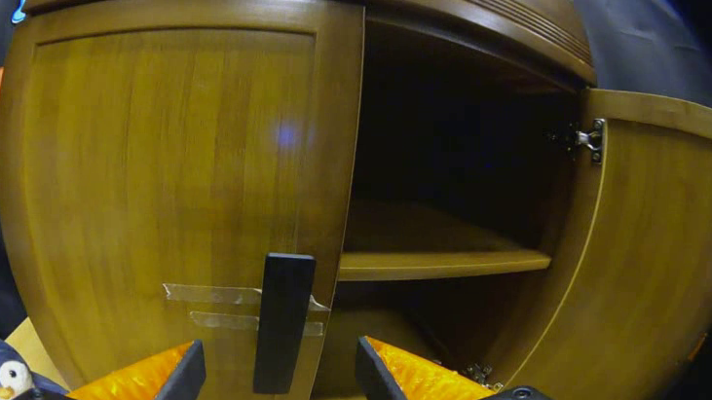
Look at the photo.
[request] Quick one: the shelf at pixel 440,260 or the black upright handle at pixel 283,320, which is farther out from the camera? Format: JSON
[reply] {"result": "shelf"}
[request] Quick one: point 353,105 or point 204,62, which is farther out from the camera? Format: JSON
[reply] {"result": "point 353,105"}
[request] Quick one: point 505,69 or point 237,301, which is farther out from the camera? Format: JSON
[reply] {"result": "point 505,69"}
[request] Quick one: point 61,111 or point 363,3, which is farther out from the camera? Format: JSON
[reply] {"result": "point 363,3"}
